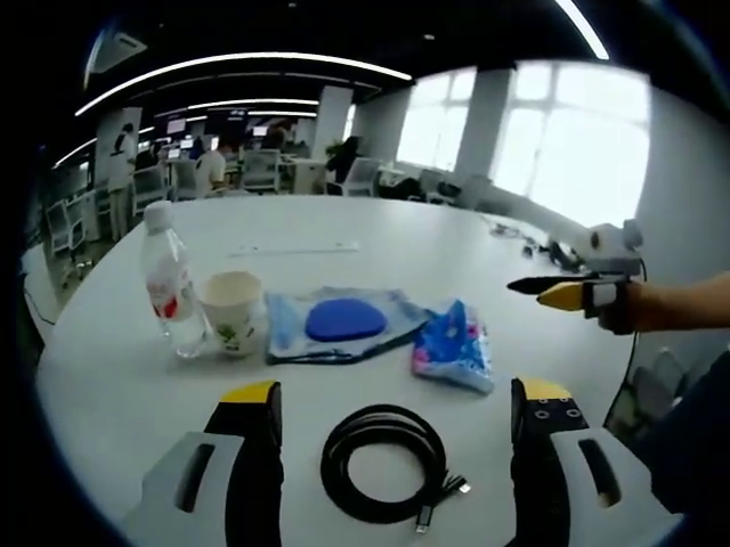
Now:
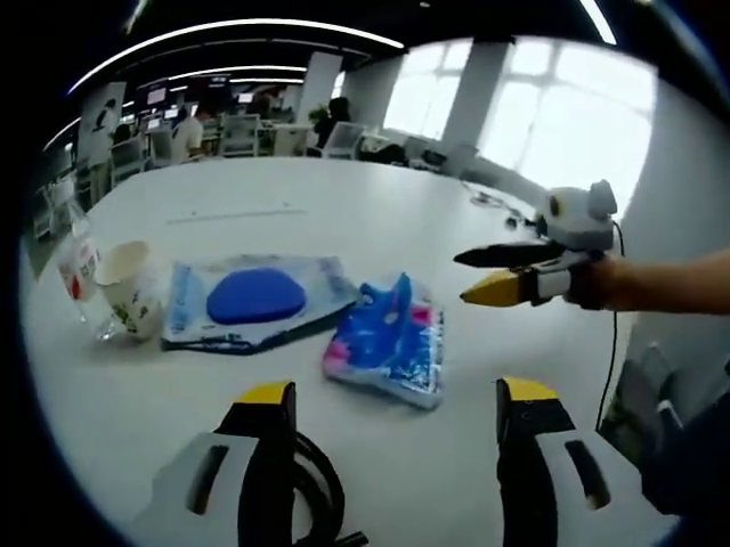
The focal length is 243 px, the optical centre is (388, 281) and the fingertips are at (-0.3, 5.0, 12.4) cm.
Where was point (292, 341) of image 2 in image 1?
[381, 352]
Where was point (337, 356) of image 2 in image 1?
[420, 360]
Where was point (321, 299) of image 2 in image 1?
[398, 321]
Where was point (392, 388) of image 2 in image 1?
[463, 378]
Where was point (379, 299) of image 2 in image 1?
[438, 320]
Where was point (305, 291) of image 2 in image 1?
[384, 315]
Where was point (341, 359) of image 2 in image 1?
[424, 362]
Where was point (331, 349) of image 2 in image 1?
[415, 355]
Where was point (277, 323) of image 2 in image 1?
[368, 339]
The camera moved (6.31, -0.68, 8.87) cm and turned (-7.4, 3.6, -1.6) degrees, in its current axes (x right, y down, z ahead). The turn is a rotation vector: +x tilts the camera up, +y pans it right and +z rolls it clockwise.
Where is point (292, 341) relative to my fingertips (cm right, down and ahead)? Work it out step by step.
Match in image 1: (381, 352)
Lens distortion: too large to triangulate
Estimated depth ≈ 21.2 cm
Right of the camera ≈ -9.1 cm
Down from the camera ≈ 5.7 cm
Offset = (right, down, depth) − fingertips = (-9.1, 5.7, 21.2) − (-0.3, 5.0, 12.4) = (-8.8, 0.7, 8.8) cm
Is that point where the fingertips would close? no
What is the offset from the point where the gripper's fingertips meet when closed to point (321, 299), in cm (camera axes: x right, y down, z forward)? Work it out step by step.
Match in image 1: (398, 321)
Lens distortion: small
Corrected for the turn = (398, 321) rotated by (7.4, -3.6, 1.6) degrees = (382, 289)
Parallax in x = 382 − 321 = 61 px
Pixels from centre = 382 − 388 = -6 px
Depth = (focal length × move right − pixels from centre × move ahead) / parallax = (243 × 6.31 − (-6) × 8.87) / 61 = (1533.33 − (-53.22)) / 61 = 1586.55 / 61 = 26.0 cm
Right of the camera ≈ -7.4 cm
Down from the camera ≈ 2.0 cm
Offset = (right, down, depth) − fingertips = (-7.4, 2.0, 26.0) − (-0.3, 5.0, 12.4) = (-7.1, -3.0, 13.6) cm
Is that point where the fingertips would close? no
